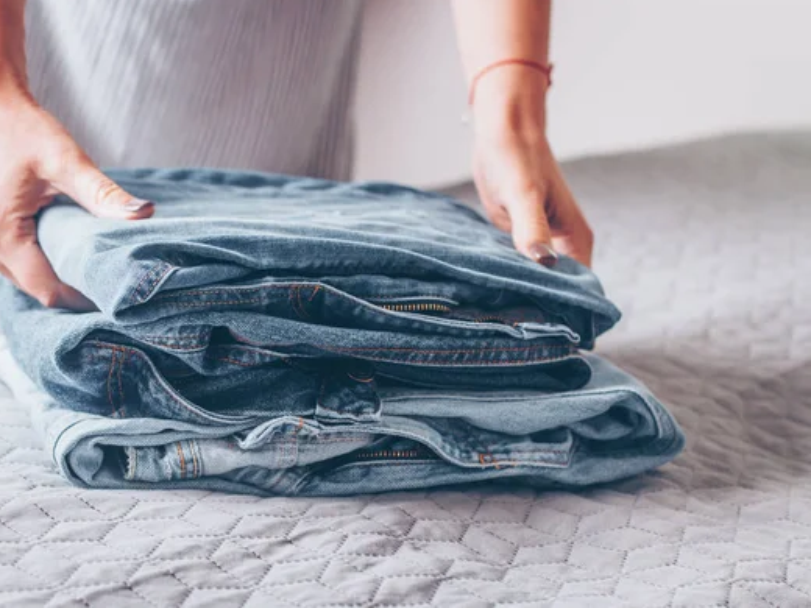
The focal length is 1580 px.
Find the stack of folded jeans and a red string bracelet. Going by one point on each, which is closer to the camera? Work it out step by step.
Stack of folded jeans: pixel (320, 348), depth ≈ 89.7 cm
Red string bracelet: pixel (509, 63), depth ≈ 120.6 cm
Compare the depths: 89.7 < 120.6
Answer: stack of folded jeans
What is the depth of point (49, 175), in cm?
99.9
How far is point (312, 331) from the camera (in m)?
0.888
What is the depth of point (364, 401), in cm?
90.3
